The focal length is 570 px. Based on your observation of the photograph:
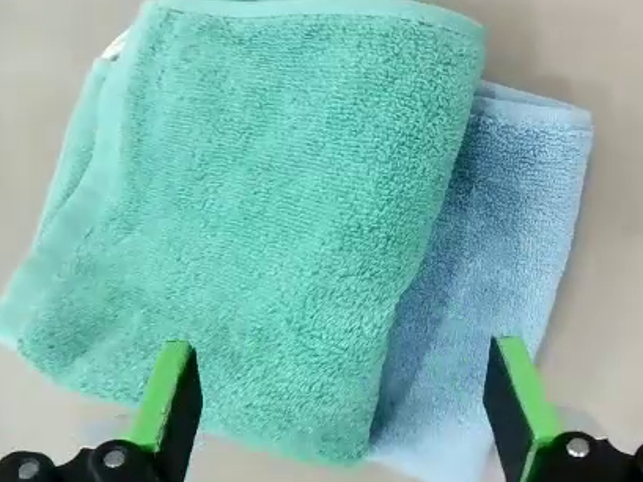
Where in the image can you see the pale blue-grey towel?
(500, 280)

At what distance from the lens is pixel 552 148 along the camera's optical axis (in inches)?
7.79

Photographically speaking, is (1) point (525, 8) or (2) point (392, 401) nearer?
(1) point (525, 8)

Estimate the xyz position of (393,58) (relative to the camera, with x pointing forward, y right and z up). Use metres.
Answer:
(0.181, 0.024, 0.060)

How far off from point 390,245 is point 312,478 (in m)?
0.165

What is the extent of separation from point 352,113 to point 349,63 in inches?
0.69

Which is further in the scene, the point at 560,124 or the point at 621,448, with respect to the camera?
the point at 621,448

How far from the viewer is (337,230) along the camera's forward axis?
20.4cm

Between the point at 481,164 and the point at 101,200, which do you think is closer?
the point at 481,164

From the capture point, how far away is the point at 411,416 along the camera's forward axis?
23.7 cm

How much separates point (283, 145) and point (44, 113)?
18.7 cm

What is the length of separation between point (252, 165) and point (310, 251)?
41 mm

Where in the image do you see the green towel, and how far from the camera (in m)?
[264,225], 0.220 m

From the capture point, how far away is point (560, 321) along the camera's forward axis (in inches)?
9.17

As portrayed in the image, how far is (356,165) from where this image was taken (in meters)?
0.196

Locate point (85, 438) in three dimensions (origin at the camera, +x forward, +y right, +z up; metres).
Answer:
(0.355, -0.162, -0.139)

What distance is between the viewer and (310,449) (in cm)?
22.3

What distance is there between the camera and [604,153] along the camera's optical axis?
21.2cm

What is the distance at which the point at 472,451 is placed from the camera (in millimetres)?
233
